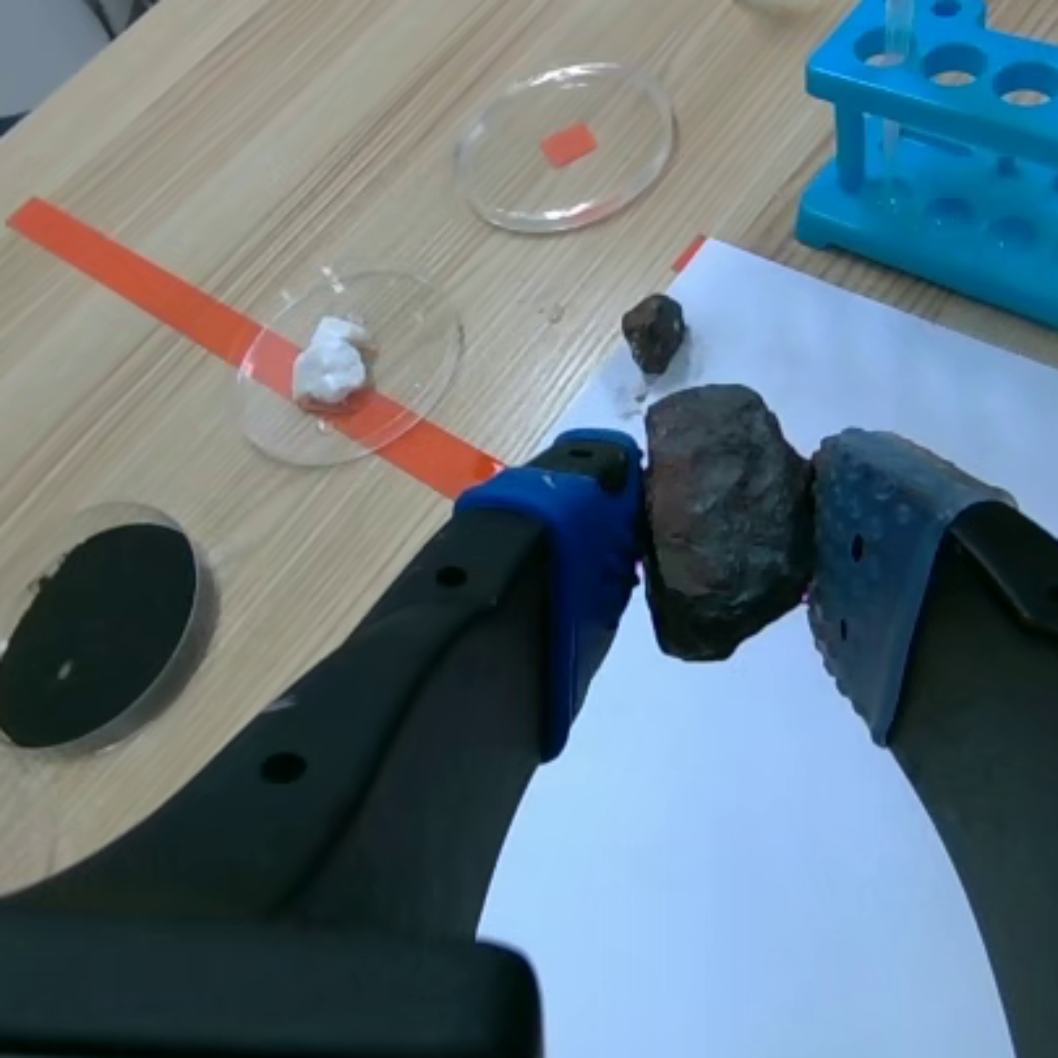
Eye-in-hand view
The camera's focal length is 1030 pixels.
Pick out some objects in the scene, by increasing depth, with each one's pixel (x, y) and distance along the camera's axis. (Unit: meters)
- white rock: [330, 372], 0.374 m
- clear petri dish: [414, 351], 0.386 m
- clear petri dish: [565, 147], 0.425 m

